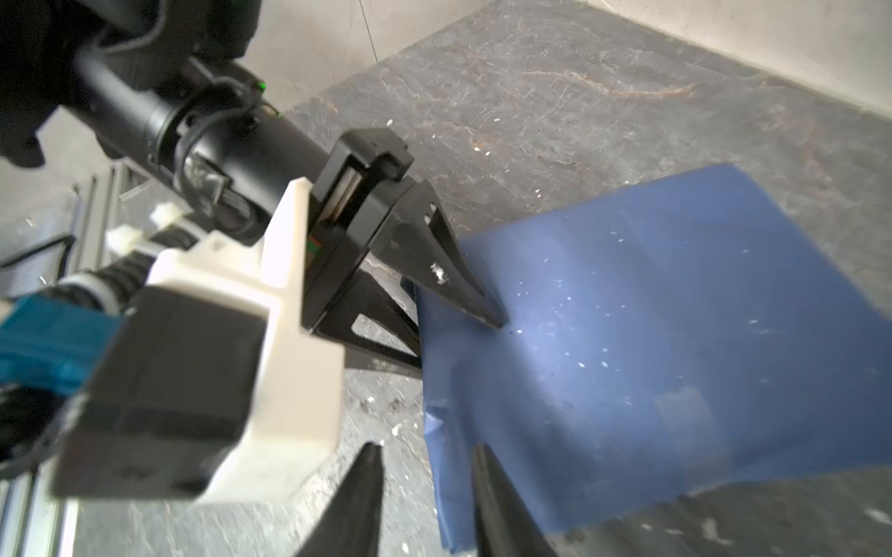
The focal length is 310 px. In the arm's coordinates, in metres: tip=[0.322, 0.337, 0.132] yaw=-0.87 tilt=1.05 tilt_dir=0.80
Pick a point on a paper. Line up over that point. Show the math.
Paper: at (651, 337)
Going straight down, the gripper lands at: (449, 469)
Error right in the picture: about 0.096 m
Error up in the picture: about 0.049 m
Picture right, in the arm's axes = (cos(yaw), sin(yaw)) = (cos(-0.87), sin(-0.87)) = (0.645, -0.764)
Picture up, in the arm's axes = (-sin(yaw), cos(yaw)) = (0.764, 0.645)
Move = error right * picture right + error up * picture up = 0.096 * (0.645, -0.764) + 0.049 * (0.764, 0.645) = (0.099, -0.042) m
Target = tip + move = (0.322, 0.337) + (0.099, -0.042) = (0.421, 0.295) m
Length of the move = sqrt(0.099^2 + (-0.042)^2) = 0.108 m
Already lined up (within 0.02 m)? 0.108 >= 0.02, so no
